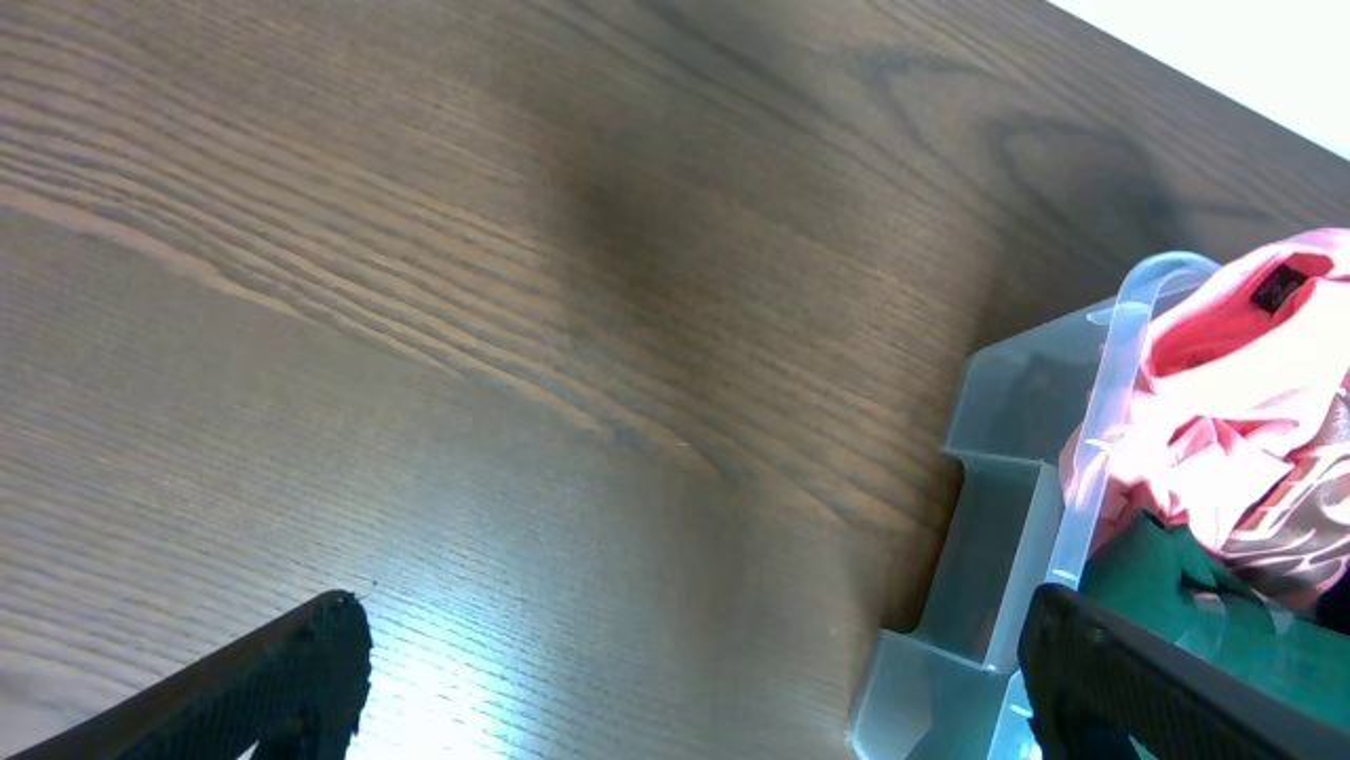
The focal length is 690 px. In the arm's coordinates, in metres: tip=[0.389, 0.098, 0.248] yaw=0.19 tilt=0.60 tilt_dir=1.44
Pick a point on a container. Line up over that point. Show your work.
Container: at (943, 708)
Spot straight below the gripper: (567, 504)
Error right in the picture: about 0.168 m
Error up in the picture: about -0.089 m
Picture right, in the arm's axes = (cos(yaw), sin(yaw)) = (cos(0.19), sin(0.19)) = (0.982, 0.189)
Picture up, in the arm's axes = (-sin(yaw), cos(yaw)) = (-0.189, 0.982)
Move = error right * picture right + error up * picture up = 0.168 * (0.982, 0.189) + (-0.089) * (-0.189, 0.982) = (0.182, -0.056) m
Goal = tip + move = (0.389, 0.098) + (0.182, -0.056) = (0.571, 0.042) m
Distance to move = sqrt(0.182^2 + (-0.056)^2) = 0.190 m
Already lined up (within 0.02 m)? 0.190 >= 0.02, so no
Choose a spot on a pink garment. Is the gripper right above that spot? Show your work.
Pink garment: at (1245, 368)
Spot straight below the gripper: (567, 504)
Error right in the picture: about 0.230 m
Error up in the picture: about 0.057 m
Picture right, in the arm's axes = (cos(yaw), sin(yaw)) = (cos(0.19), sin(0.19)) = (0.982, 0.189)
Picture up, in the arm's axes = (-sin(yaw), cos(yaw)) = (-0.189, 0.982)
Move = error right * picture right + error up * picture up = 0.230 * (0.982, 0.189) + 0.057 * (-0.189, 0.982) = (0.215, 0.099) m
Goal = tip + move = (0.389, 0.098) + (0.215, 0.099) = (0.604, 0.197) m
Distance to move = sqrt(0.215^2 + 0.099^2) = 0.237 m
Lined up (within 0.02 m)? 0.237 >= 0.02, so no
